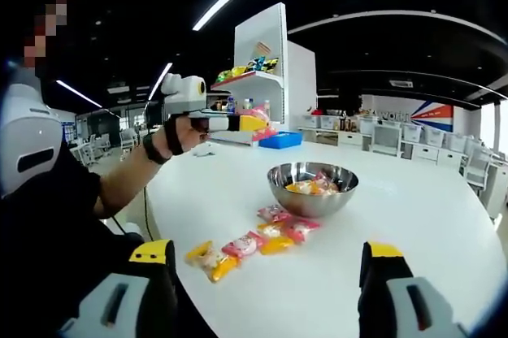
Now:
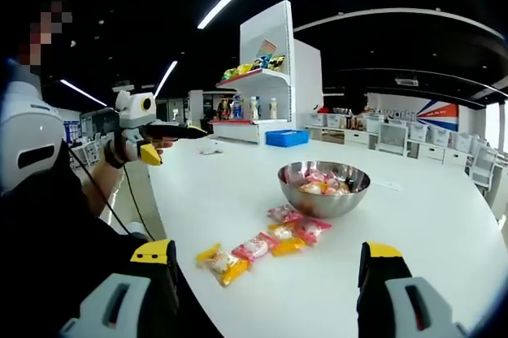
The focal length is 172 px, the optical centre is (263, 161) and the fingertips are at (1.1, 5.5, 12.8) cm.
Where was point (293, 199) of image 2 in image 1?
[282, 199]
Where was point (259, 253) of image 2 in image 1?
[248, 251]
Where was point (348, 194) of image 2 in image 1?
[336, 194]
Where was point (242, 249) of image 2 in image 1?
[232, 246]
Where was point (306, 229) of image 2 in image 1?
[294, 228]
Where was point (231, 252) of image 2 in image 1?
[221, 249]
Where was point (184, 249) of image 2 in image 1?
[178, 246]
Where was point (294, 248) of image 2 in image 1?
[282, 246]
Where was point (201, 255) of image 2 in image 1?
[192, 252]
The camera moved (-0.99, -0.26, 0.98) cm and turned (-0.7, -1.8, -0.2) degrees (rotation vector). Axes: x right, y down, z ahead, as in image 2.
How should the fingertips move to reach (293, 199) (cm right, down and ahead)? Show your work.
Same point in image 1: (282, 199)
Lens distortion: small
Without the rotation = (282, 199) rotated by (0.7, 1.8, 0.2) degrees = (287, 197)
Shift in x = 287 - 293 = -6 px, too small to triangulate
Depth: about 31.1 cm
Right of the camera: about 5.4 cm
Down from the camera: about 7.1 cm
From the fingertips = (right, down, depth) - fingertips = (5.4, 7.1, 31.1) - (1.1, 5.5, 12.8) = (4.3, 1.6, 18.3) cm
If I closed now, would that point be between the fingertips? no
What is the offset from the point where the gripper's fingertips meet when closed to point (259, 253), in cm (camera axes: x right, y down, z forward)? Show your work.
Same point in image 1: (248, 251)
Lens distortion: small
Without the rotation = (248, 251) rotated by (0.7, 1.8, 0.2) degrees = (253, 248)
Shift in x = 253 - 259 = -6 px, too small to triangulate
Depth: about 23.6 cm
Right of the camera: about -0.6 cm
Down from the camera: about 14.2 cm
From the fingertips = (right, down, depth) - fingertips = (-0.6, 14.2, 23.6) - (1.1, 5.5, 12.8) = (-1.7, 8.7, 10.8) cm
If I closed now, would that point be between the fingertips? no
